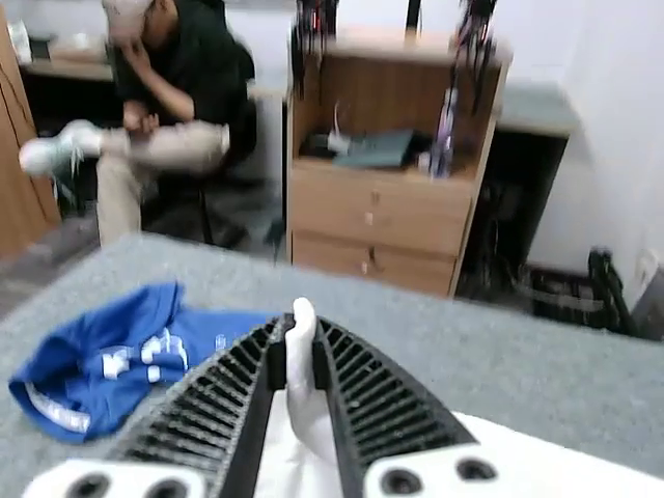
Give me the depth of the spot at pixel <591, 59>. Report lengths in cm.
149.3 cm
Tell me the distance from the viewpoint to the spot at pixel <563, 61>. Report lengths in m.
1.559 m
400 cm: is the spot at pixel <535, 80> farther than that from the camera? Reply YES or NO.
NO
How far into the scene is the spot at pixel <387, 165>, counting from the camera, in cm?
127.1 cm
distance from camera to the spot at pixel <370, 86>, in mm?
1334 mm
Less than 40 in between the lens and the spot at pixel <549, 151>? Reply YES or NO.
NO
